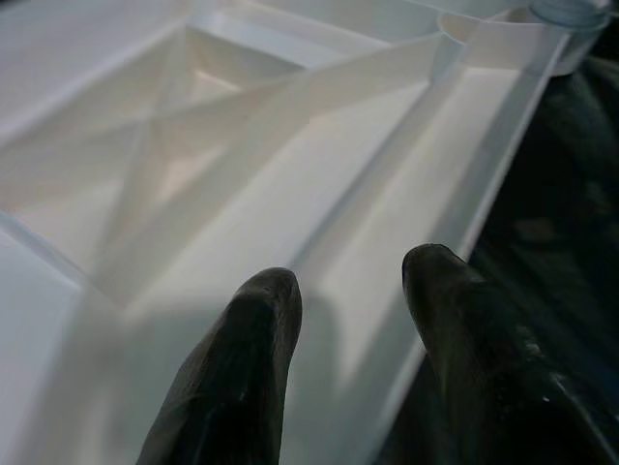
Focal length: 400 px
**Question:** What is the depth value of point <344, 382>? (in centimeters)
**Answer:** 12.6 cm

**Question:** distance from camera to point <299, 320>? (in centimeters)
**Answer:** 9.7 cm

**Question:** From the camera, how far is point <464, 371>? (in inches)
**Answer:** 2.6 in

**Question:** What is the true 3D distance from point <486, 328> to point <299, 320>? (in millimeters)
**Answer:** 46 mm

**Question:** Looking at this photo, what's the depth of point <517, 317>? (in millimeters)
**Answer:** 68 mm

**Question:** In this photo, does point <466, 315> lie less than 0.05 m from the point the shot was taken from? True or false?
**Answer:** false

